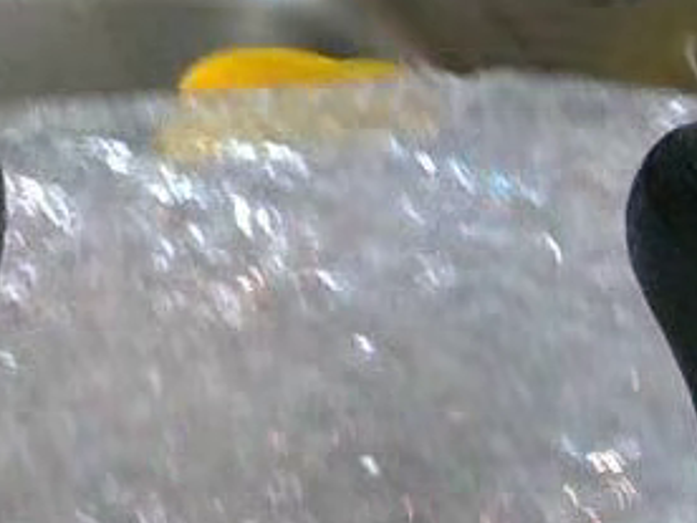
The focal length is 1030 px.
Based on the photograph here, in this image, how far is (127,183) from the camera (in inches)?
5.79

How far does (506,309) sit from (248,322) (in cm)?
4.1

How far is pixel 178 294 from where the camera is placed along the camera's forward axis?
5.37 inches

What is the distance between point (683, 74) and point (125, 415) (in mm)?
343

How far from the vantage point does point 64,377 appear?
0.122 meters

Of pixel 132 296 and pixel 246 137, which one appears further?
pixel 246 137

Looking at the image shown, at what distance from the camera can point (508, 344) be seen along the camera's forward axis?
0.151 m

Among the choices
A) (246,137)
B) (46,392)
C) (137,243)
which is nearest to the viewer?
(46,392)

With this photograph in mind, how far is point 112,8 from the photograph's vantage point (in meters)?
0.489

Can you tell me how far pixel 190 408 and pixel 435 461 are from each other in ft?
0.104

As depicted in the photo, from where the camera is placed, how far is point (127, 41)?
18.79 inches

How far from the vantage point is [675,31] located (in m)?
0.411

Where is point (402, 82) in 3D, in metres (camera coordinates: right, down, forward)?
(0.010, -0.033, 0.188)

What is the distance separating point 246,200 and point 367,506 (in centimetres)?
5.0

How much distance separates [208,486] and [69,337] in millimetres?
25

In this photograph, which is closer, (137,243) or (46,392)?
(46,392)

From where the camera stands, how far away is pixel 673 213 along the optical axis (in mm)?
99

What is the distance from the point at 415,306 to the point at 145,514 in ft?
0.172

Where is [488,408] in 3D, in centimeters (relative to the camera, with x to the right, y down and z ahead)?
(1.8, 1.9, 14.2)

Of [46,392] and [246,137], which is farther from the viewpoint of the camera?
[246,137]

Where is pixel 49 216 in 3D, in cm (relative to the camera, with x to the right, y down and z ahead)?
(-4.2, -0.6, 13.8)

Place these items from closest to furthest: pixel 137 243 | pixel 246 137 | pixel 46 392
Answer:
1. pixel 46 392
2. pixel 137 243
3. pixel 246 137

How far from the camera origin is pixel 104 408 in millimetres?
121
